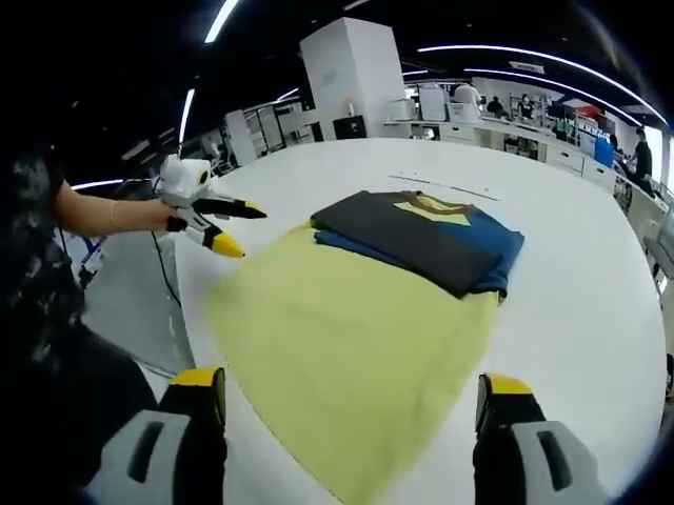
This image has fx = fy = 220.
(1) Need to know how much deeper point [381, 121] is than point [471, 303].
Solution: approx. 87.4in
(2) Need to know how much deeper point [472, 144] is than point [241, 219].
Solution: approx. 46.9in
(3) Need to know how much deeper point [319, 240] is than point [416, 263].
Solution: approx. 3.4in
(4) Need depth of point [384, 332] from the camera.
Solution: approx. 8.2in
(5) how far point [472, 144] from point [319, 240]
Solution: approx. 88.8in
